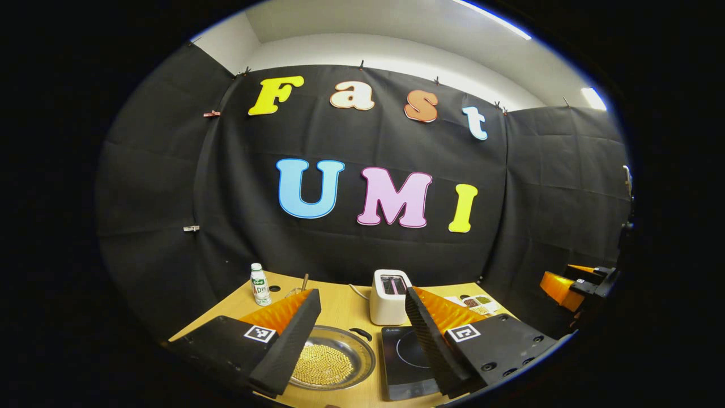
Prompt: i need the depth for pixel (326,178)
(in m)
Response: 0.85 metres

Prompt: i need the depth for pixel (297,202)
(in m)
Response: 0.84 metres

Prompt: i need the depth for pixel (360,78)
(in m)
Response: 0.80 metres

Prompt: i need the depth for pixel (272,122)
(in m)
Response: 0.77 metres

Prompt: i need the depth for pixel (333,191)
(in m)
Response: 0.86 metres

Prompt: i need the depth for pixel (435,235)
(in m)
Response: 0.94 metres

Prompt: Depth of pixel (460,123) from the viewer in m?
Response: 0.89 metres

